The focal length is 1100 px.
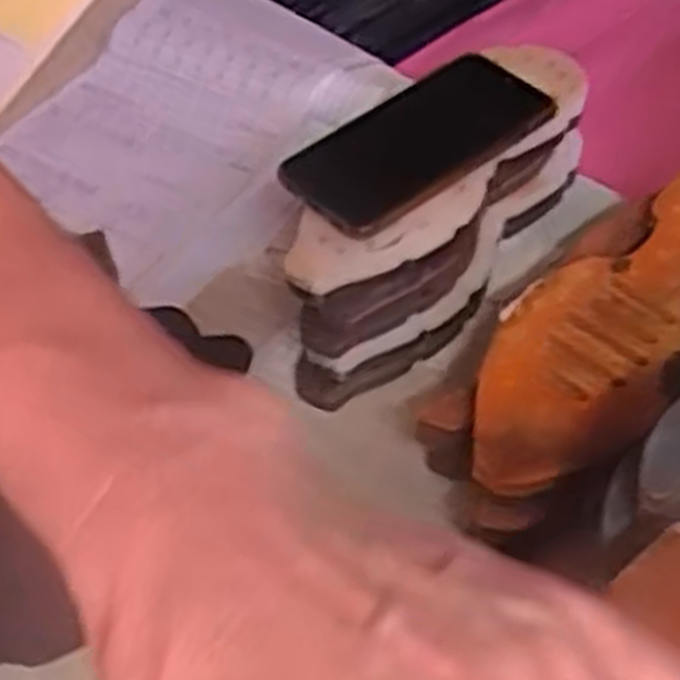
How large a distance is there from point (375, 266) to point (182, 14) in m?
0.396

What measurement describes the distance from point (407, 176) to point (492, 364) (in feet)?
0.407

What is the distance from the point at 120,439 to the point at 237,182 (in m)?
0.610

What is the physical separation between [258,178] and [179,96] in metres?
0.122

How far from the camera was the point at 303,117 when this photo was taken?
85.6cm

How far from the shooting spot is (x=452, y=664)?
7.11 inches

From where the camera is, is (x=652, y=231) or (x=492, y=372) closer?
(x=492, y=372)

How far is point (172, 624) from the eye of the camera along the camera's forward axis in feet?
0.634

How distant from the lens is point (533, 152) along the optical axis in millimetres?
689

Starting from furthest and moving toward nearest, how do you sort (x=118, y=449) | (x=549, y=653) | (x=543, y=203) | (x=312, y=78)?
(x=312, y=78) > (x=543, y=203) > (x=118, y=449) > (x=549, y=653)

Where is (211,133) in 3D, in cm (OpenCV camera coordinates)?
(-9.8, -15.6, 84.6)

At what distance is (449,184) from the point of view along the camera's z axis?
64.3cm

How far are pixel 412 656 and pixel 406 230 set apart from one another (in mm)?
460

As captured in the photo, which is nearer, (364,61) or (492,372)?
(492,372)

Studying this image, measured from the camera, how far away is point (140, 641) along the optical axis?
19.6 cm

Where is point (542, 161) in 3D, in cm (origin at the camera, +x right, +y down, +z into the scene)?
(12.9, -11.3, 71.2)

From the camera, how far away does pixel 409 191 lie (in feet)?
2.074

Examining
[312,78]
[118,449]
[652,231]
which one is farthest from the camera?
[312,78]

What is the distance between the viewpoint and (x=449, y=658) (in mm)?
181

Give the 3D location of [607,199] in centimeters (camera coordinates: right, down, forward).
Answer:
(19.9, -10.4, 82.7)

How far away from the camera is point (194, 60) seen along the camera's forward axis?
2.928 ft

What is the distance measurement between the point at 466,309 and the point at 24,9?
1.988ft

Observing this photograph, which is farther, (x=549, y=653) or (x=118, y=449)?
(x=118, y=449)
